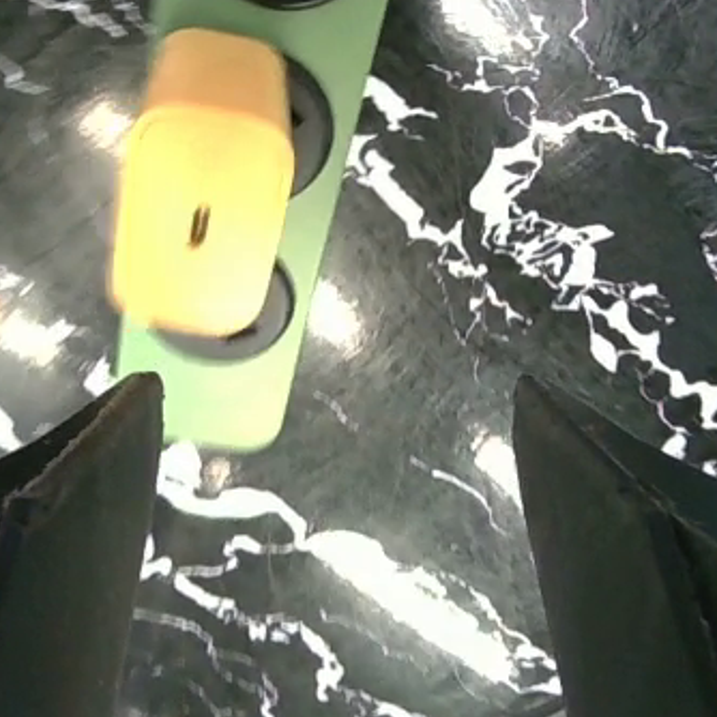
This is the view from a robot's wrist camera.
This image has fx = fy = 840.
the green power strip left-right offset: Left by 1.2 inches.
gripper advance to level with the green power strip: 1.5 inches.
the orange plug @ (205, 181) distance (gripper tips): 1.7 inches.
